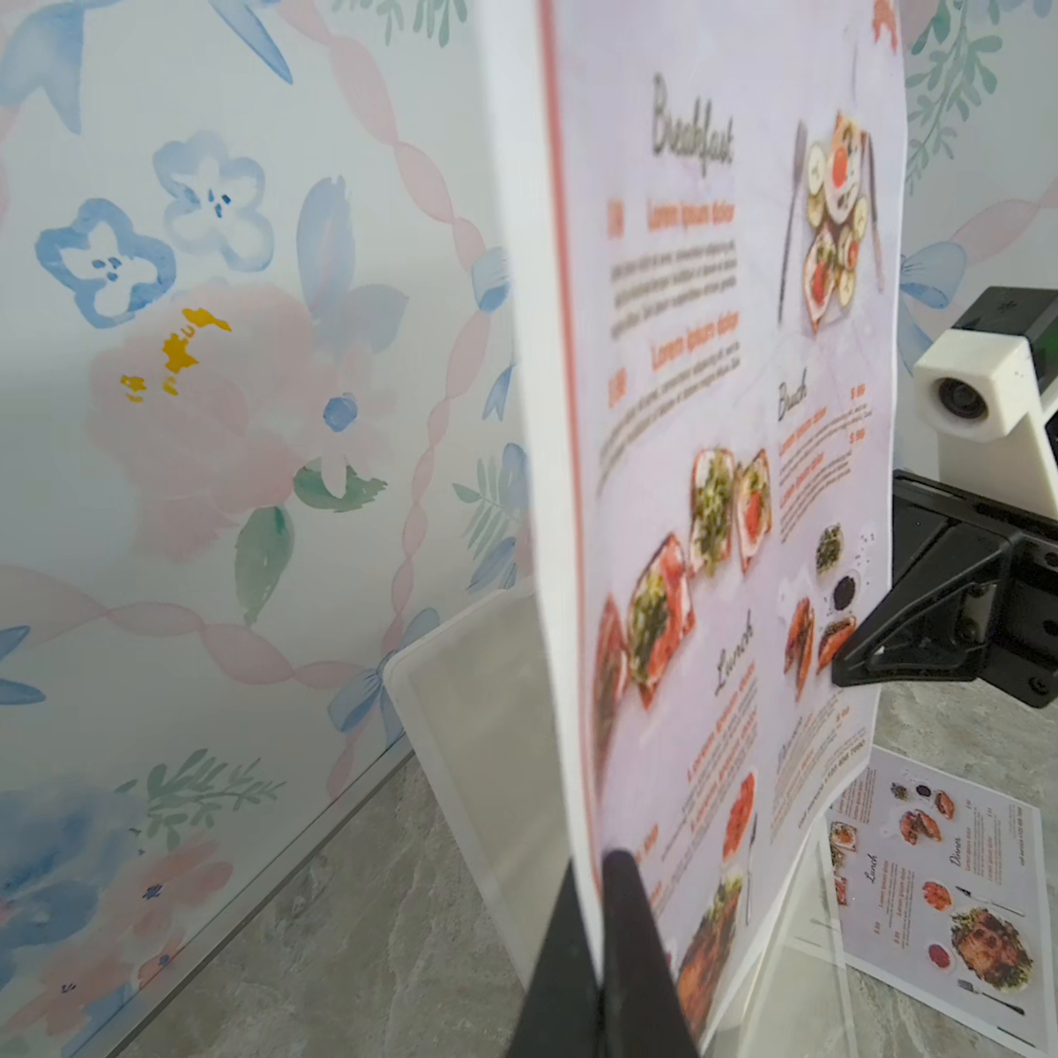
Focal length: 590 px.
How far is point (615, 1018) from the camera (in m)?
0.06
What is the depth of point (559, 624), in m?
0.07
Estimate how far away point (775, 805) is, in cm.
17.7
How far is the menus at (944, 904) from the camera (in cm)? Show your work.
Real span: about 18.2 cm
Edge pixels: (840, 913), (1046, 897)
Span in pixels = sqrt((1046 - 840)^2 + (913 - 897)^2) = 207 px
Distance = focal length * real span / span in pixels = 590 * 18.2 / 207 = 51.9 cm
